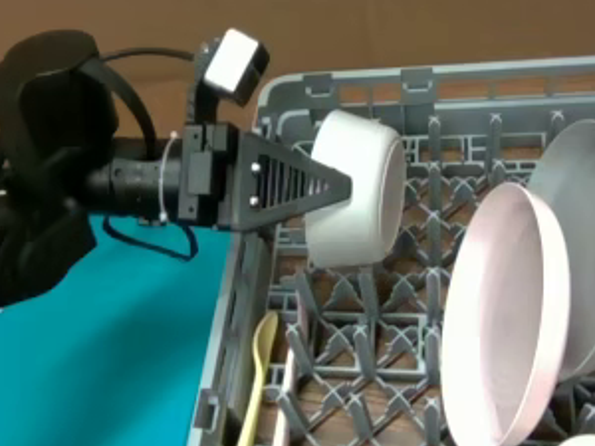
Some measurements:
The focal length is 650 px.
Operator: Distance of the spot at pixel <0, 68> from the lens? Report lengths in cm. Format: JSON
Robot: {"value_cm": 37.4}
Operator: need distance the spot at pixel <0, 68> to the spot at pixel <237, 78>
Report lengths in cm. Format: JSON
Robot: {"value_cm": 14.1}
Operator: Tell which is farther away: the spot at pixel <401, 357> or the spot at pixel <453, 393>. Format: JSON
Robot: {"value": "spot at pixel <401, 357>"}
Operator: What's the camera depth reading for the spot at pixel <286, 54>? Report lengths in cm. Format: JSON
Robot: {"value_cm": 77.5}
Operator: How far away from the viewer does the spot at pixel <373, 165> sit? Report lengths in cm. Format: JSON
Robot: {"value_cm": 43.8}
